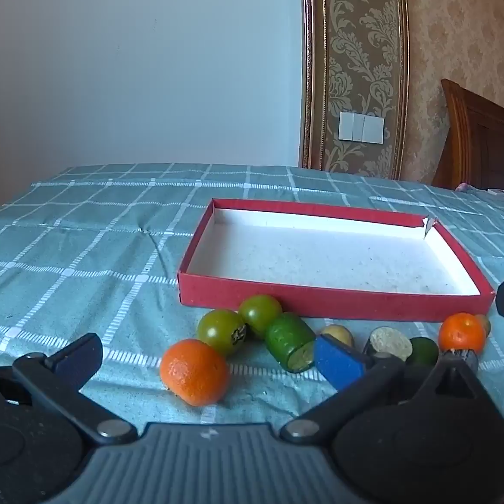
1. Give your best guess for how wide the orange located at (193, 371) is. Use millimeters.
Around 43 mm across.
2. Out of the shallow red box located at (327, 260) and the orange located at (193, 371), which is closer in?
The orange, it seems.
